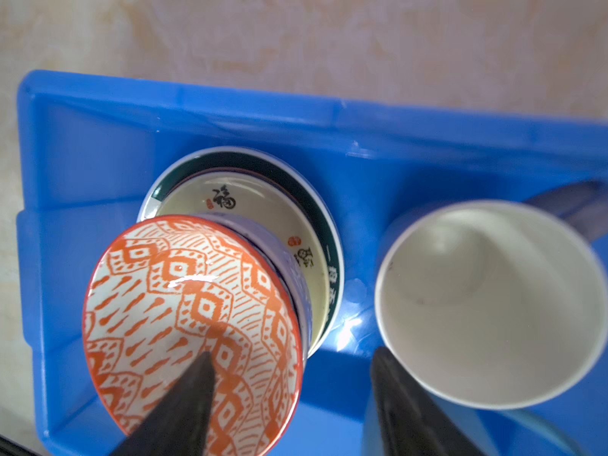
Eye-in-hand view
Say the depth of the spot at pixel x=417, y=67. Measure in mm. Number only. 184
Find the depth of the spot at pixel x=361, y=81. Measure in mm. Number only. 192
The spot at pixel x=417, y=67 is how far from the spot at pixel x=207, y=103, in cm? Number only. 15.4
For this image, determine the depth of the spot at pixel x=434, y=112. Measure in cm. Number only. 10.3
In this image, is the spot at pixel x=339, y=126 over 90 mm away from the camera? Yes
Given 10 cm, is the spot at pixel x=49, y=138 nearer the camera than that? No
